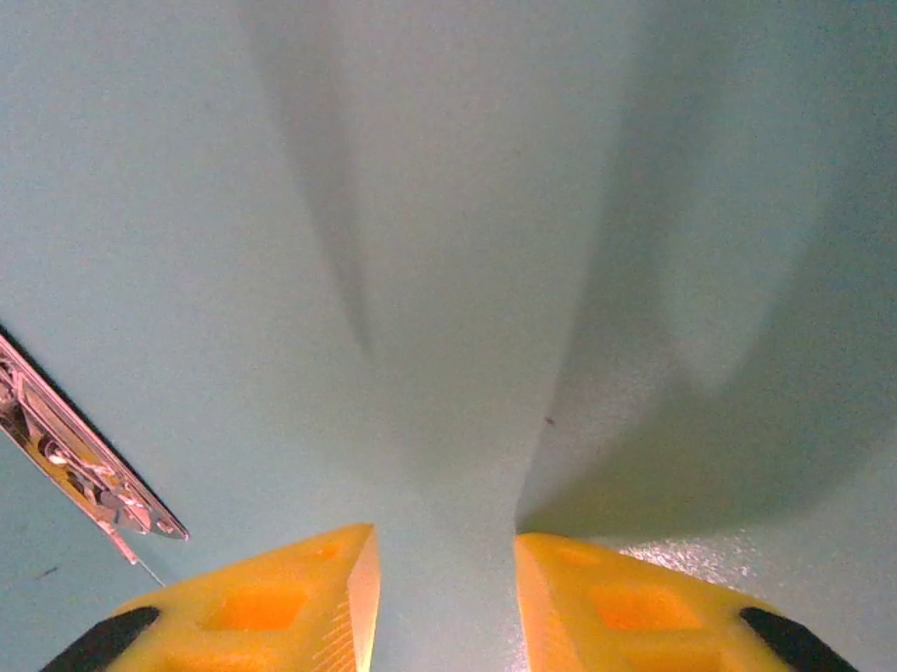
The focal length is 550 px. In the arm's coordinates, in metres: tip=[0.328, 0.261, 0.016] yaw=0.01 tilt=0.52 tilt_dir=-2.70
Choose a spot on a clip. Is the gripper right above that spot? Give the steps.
Clip: at (77, 454)
Spot straight below the gripper: (471, 519)
Offset right in the image ≈ -0.123 m
Offset up in the image ≈ -0.039 m (as if seen from straight overhead; perspective puts the point's pixel above the landing spot)
Image right, in the arm's axes = (cos(yaw), sin(yaw)) = (cos(0.01), sin(0.01)) = (1.000, 0.010)
Image up, in the arm's axes = (-sin(yaw), cos(yaw)) = (-0.010, 1.000)
Move = offset right × image right + offset up × image up = -0.123 × (1.000, 0.010) + (-0.039) × (-0.010, 1.000) = (-0.123, -0.040) m
Goal = tip + move = (0.328, 0.261) + (-0.123, -0.040) = (0.205, 0.221) m
Length of the move = √((-0.123)² + (-0.040)²) = 0.129 m
Lined up (within 0.02 m)? 0.129 ≥ 0.02, so no
